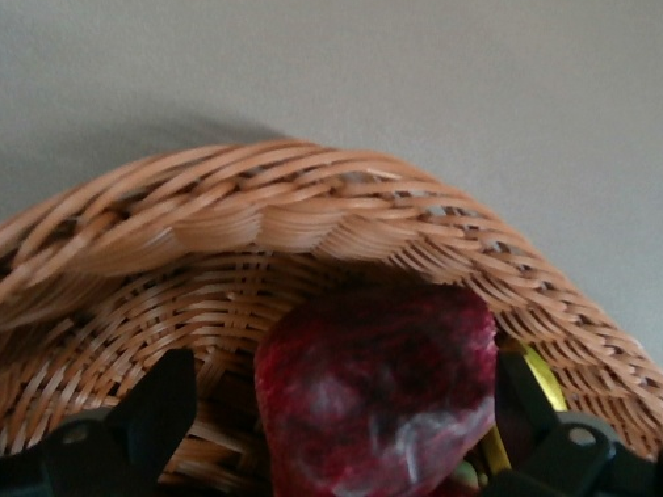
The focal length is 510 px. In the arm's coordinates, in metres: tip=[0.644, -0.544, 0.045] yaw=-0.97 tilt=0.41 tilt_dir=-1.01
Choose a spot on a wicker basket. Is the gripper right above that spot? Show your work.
Wicker basket: pixel (184, 248)
Where the gripper would land: (345, 380)
Error right in the image ≈ -0.046 m
Error up in the image ≈ 0.050 m
Image right, in the arm's axes = (cos(yaw), sin(yaw)) = (cos(-0.97), sin(-0.97)) = (0.565, -0.825)
Image up, in the arm's axes = (-sin(yaw), cos(yaw)) = (0.825, 0.565)
Move = error right * image right + error up * image up = -0.046 * (0.565, -0.825) + 0.050 * (0.825, 0.565) = (0.015, 0.066) m
Target = tip + move = (0.644, -0.544) + (0.015, 0.066) = (0.659, -0.478) m
Length of the move = sqrt(0.015^2 + 0.066^2) = 0.068 m
Lined up (within 0.02 m)? 0.068 >= 0.02, so no
